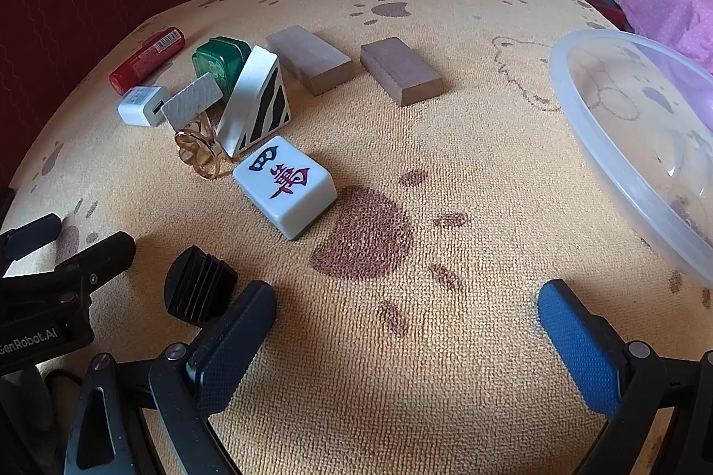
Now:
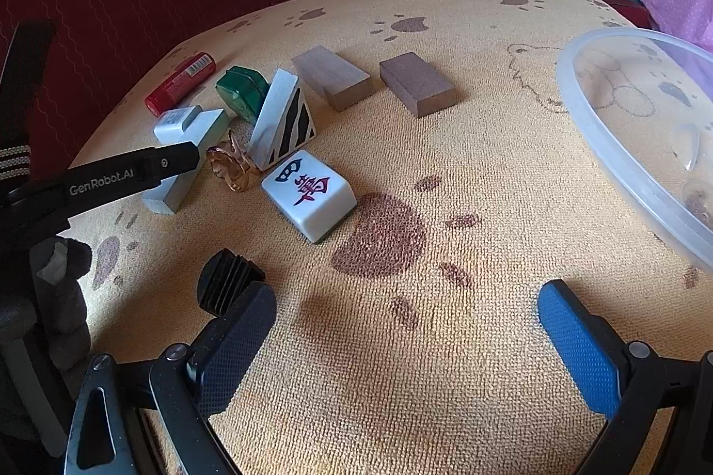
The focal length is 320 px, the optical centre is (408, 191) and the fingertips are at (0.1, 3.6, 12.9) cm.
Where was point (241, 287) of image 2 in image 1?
[213, 289]
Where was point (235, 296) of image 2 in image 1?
[208, 299]
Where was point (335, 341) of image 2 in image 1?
[318, 349]
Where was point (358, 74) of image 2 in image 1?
[337, 57]
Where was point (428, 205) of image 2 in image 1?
[414, 201]
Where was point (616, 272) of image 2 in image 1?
[606, 276]
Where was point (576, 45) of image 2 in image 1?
[568, 44]
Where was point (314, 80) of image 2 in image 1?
[289, 61]
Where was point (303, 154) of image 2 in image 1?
[280, 140]
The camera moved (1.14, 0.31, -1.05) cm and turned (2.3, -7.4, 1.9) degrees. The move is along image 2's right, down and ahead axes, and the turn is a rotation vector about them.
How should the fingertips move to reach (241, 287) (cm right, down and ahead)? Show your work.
Same point in image 1: (213, 289)
Lens distortion: too large to triangulate
Depth by eye: about 11.4 cm
Right of the camera: about -6.8 cm
Down from the camera: about 3.9 cm
From the fingertips = (right, down, depth) - fingertips = (-6.8, 3.9, 11.4) - (0.1, 3.6, 12.9) = (-6.9, 0.3, -1.5) cm
Is that point where the fingertips would close? no
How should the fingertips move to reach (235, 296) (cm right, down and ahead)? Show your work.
Same point in image 1: (208, 299)
Lens distortion: too large to triangulate
Depth by eye: about 11.1 cm
Right of the camera: about -7.0 cm
Down from the camera: about 4.2 cm
From the fingertips = (right, down, depth) - fingertips = (-7.0, 4.2, 11.1) - (0.1, 3.6, 12.9) = (-7.1, 0.6, -1.8) cm
Is that point where the fingertips would close? no
